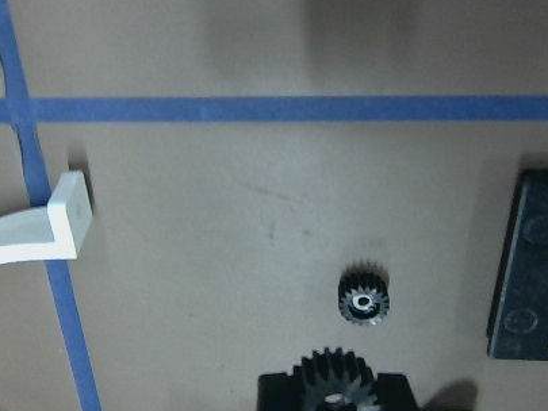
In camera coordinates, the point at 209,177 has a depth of 25.2 centimetres.
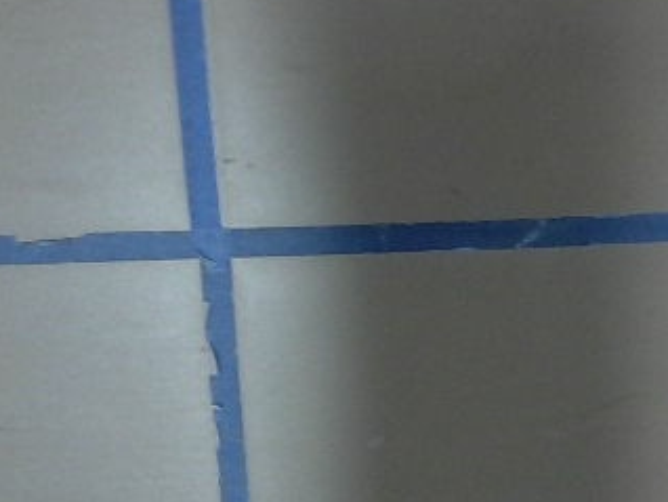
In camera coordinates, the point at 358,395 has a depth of 33.3 centimetres.
